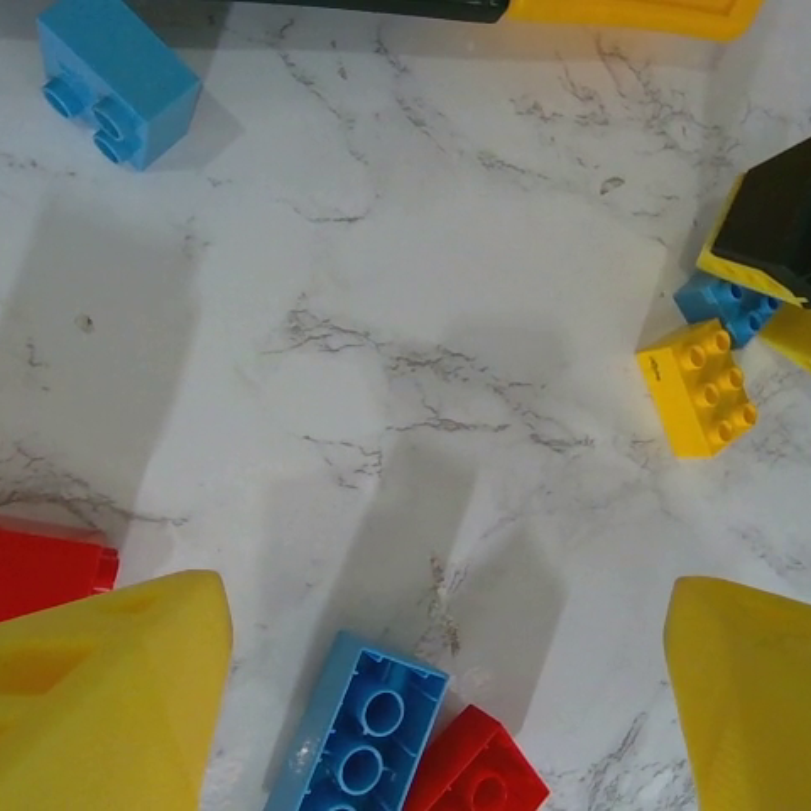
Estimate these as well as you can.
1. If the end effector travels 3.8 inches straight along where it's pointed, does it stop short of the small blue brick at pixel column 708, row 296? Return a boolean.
True
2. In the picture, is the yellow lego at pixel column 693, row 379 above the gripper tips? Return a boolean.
True
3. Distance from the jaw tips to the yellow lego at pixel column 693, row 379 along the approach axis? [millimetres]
163 millimetres
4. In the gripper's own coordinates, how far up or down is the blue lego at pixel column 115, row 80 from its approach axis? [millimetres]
Up by 63 millimetres
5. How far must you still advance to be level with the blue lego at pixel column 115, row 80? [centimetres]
10.5 centimetres
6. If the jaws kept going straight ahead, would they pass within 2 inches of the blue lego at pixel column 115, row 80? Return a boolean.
False
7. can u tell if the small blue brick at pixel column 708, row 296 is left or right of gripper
Right
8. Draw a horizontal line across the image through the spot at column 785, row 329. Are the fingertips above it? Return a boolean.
False
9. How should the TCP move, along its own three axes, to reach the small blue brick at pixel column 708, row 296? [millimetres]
Right by 106 millimetres, down by 23 millimetres, forward by 192 millimetres
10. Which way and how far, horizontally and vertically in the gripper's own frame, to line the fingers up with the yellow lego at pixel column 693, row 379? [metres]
Right by 0.094 metres, down by 0.047 metres
